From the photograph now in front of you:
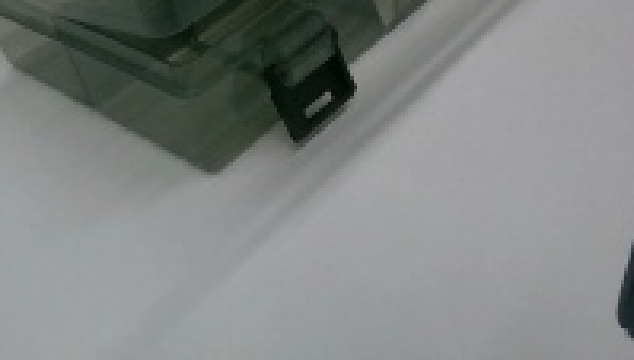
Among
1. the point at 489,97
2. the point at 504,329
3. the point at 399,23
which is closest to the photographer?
the point at 504,329

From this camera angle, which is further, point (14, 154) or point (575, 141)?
point (14, 154)

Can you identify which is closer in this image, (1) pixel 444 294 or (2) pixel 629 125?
(1) pixel 444 294

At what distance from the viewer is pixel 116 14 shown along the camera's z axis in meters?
0.18

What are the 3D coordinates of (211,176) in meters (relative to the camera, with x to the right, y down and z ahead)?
(-0.033, -0.001, 0.211)

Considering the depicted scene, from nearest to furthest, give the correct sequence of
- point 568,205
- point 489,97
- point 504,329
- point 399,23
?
point 504,329
point 568,205
point 489,97
point 399,23

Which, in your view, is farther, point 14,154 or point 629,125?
point 14,154

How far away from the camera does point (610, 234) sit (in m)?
0.18

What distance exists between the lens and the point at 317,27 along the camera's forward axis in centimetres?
20.9

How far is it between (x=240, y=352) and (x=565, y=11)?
169mm

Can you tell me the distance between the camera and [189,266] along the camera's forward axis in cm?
18.6

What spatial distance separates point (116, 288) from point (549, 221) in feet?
0.38

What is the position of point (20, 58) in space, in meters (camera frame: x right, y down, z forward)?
(-0.116, -0.048, 0.262)

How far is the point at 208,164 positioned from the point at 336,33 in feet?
0.18

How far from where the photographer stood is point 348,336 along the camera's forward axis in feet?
0.54

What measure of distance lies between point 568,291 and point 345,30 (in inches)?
4.43

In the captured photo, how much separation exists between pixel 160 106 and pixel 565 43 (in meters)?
0.13

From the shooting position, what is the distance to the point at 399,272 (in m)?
0.18

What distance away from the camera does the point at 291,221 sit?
0.636 feet

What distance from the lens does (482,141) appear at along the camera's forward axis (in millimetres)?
208

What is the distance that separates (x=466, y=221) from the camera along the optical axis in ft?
0.61

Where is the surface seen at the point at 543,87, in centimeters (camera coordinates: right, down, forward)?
(6.9, -2.8, 22.3)

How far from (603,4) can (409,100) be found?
81mm
